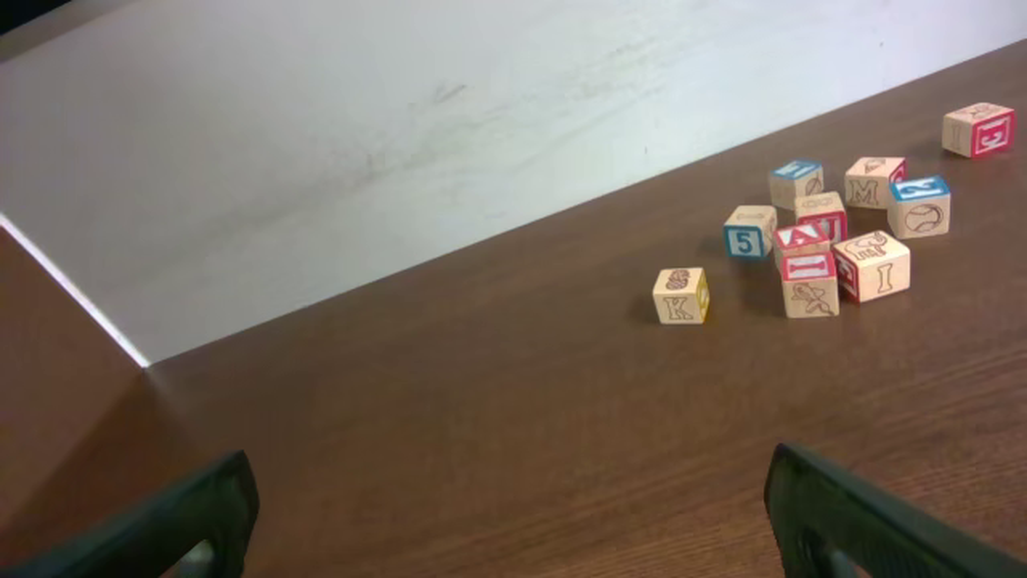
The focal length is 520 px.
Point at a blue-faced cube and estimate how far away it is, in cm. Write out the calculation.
Position in the image: (921, 198)
Edge pixels: (920, 179), (920, 236)
Size in pixels = 236 − 179 = 57 px
Real size ≈ 4.0 cm
Depth = focal length × real size / size in pixels = 520 × 4.0 / 57 = 36.5 cm
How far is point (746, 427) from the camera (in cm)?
28.1
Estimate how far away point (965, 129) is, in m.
0.410
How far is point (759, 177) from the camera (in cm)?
51.5
